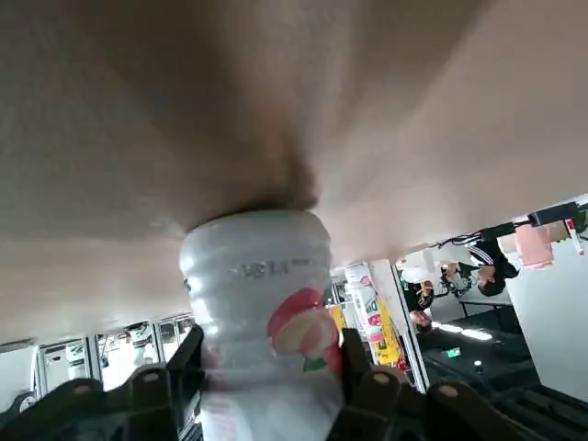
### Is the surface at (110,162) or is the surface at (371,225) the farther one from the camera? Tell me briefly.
Farther: the surface at (371,225)

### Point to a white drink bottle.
(262,312)

